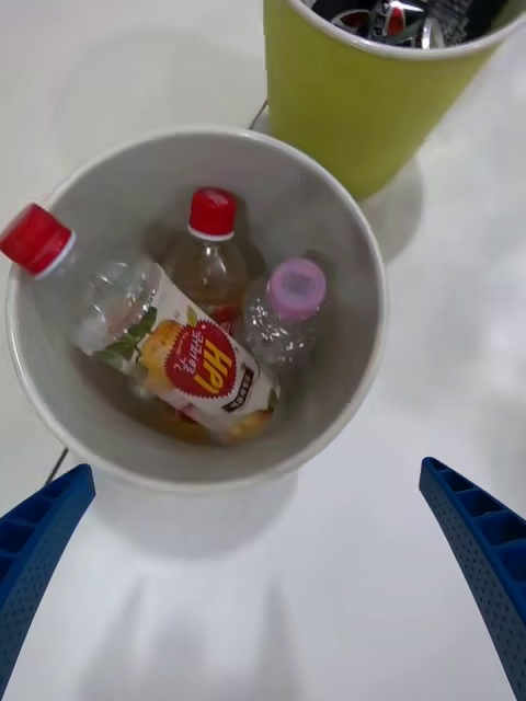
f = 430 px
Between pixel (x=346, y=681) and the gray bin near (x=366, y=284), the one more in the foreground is the gray bin near (x=366, y=284).
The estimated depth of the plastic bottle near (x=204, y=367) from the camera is 10.4 inches.
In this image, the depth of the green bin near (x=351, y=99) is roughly 12.3 inches.
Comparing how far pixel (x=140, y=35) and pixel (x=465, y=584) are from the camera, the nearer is pixel (x=465, y=584).
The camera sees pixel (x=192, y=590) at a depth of 16.5 inches.
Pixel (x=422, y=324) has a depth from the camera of 18.6 inches.
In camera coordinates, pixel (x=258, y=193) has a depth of 11.2 inches.
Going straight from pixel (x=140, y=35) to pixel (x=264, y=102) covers 6.8 inches.
